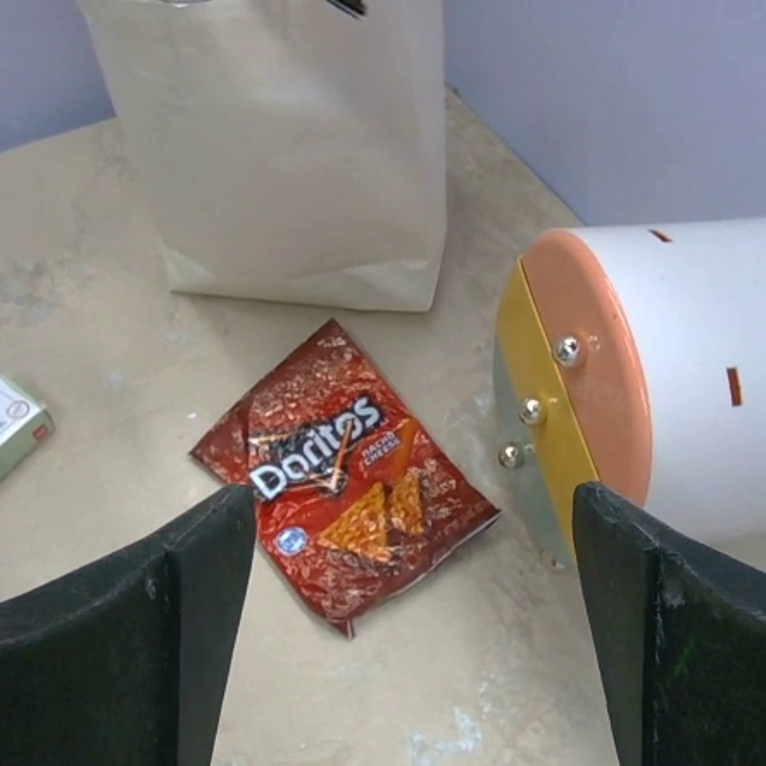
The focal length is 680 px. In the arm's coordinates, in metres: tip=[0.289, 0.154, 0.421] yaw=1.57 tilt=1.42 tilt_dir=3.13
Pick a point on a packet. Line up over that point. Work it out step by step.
Packet: at (366, 504)
Where the gripper would land: (367, 719)
Gap right in the picture ≈ -0.007 m
Gap up in the picture ≈ 0.161 m
Picture right, in the arm's axes = (cos(yaw), sin(yaw)) = (cos(1.57), sin(1.57)) = (0.001, 1.000)
Picture up, in the arm's axes = (-sin(yaw), cos(yaw)) = (-1.000, 0.001)
Move = gap right * picture right + gap up * picture up = -0.007 * (0.001, 1.000) + 0.161 * (-1.000, 0.001) = (-0.161, -0.007) m
Target = tip + move = (0.289, 0.154) + (-0.161, -0.007) = (0.128, 0.147) m
Distance to move = sqrt((-0.161)^2 + (-0.007)^2) = 0.161 m
Already lined up (within 0.02 m)? 0.161 >= 0.02, so no
